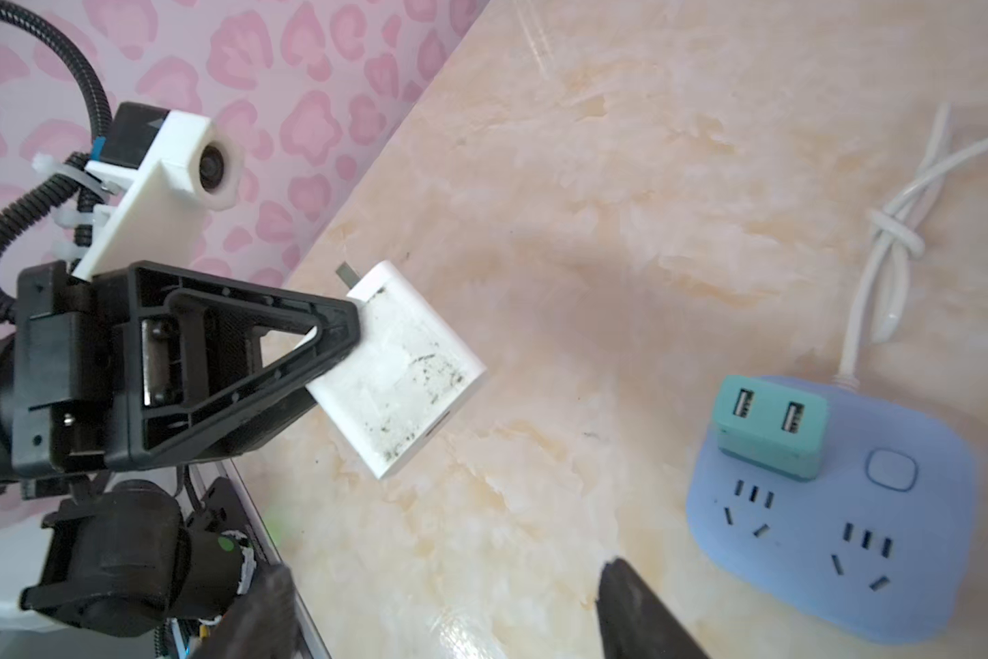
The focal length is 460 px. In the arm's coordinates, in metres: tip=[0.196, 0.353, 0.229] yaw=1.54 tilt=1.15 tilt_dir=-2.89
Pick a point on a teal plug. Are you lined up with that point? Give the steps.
Teal plug: at (769, 421)
Spot straight below the gripper: (650, 640)
Gap right in the image ~ 0.081 m
Gap up in the image ~ 0.071 m
Image right, in the arm's axes = (cos(yaw), sin(yaw)) = (cos(1.54), sin(1.54)) = (0.031, 1.000)
Image up, in the arm's axes = (-sin(yaw), cos(yaw)) = (-1.000, 0.031)
Move = gap right * image right + gap up * image up = 0.081 * (0.031, 1.000) + 0.071 * (-1.000, 0.031) = (-0.068, 0.083) m
Target = tip + move = (0.196, 0.353) + (-0.068, 0.083) = (0.128, 0.436) m
Distance to move = sqrt((-0.068)**2 + 0.083**2) = 0.107 m
Lined up (within 0.02 m)? 0.107 >= 0.02, so no
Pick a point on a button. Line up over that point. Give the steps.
Button: at (892, 469)
Spot straight below the gripper: (650, 640)
Gap right in the image ~ 0.123 m
Gap up in the image ~ 0.058 m
Image right, in the arm's axes = (cos(yaw), sin(yaw)) = (cos(1.54), sin(1.54)) = (0.031, 1.000)
Image up, in the arm's axes = (-sin(yaw), cos(yaw)) = (-1.000, 0.031)
Move = gap right * image right + gap up * image up = 0.123 * (0.031, 1.000) + 0.058 * (-1.000, 0.031) = (-0.054, 0.125) m
Target = tip + move = (0.196, 0.353) + (-0.054, 0.125) = (0.142, 0.478) m
Distance to move = sqrt((-0.054)**2 + 0.125**2) = 0.136 m
Lined up before the move (within 0.02 m)? 0.136 >= 0.02, so no
